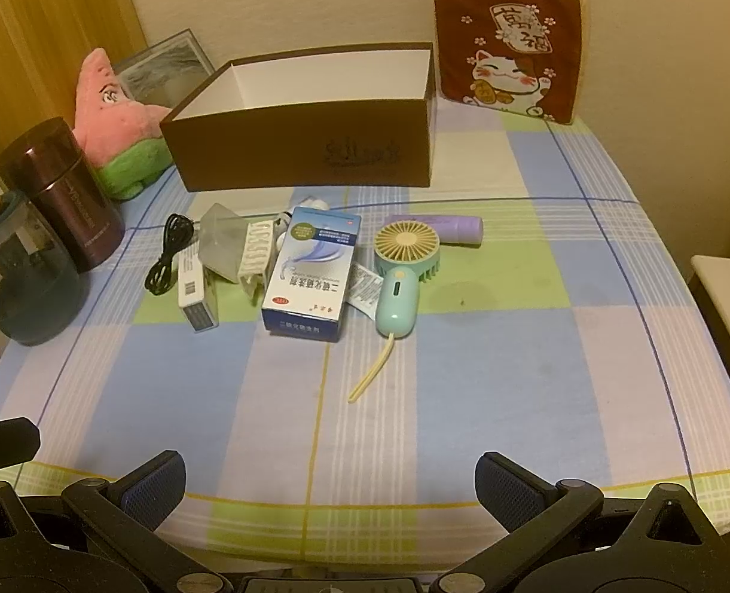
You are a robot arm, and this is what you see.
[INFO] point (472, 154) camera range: 58.0 centimeters
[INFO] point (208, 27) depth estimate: 74.8 centimeters
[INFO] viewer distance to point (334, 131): 49.2 centimeters
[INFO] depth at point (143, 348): 40.4 centimeters
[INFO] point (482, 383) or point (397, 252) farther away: point (397, 252)
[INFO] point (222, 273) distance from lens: 43.7 centimeters
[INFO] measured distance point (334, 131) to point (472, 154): 20.0 centimeters
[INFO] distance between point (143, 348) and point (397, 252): 26.5 centimeters
